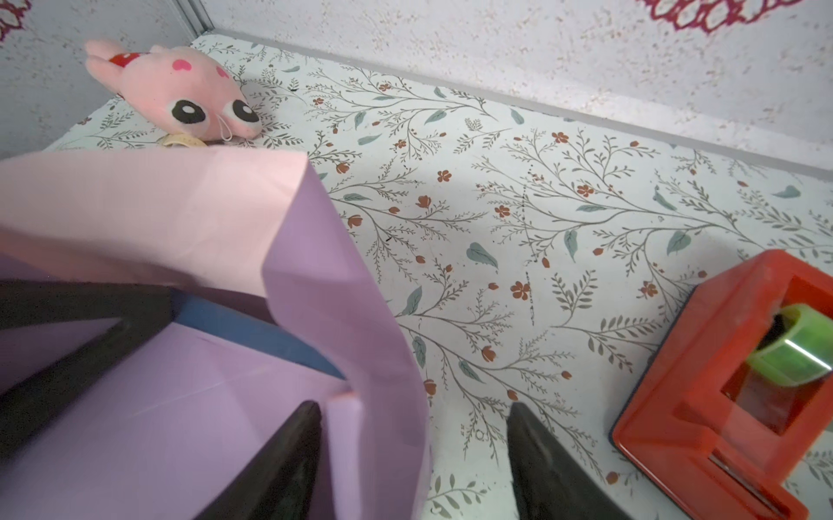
Prompt: Grasp planning: width of the pink plush toy (inches)?
Response: 3.4 inches

Prompt: which one is more distant the red tape dispenser or the pink plush toy
Response: The pink plush toy

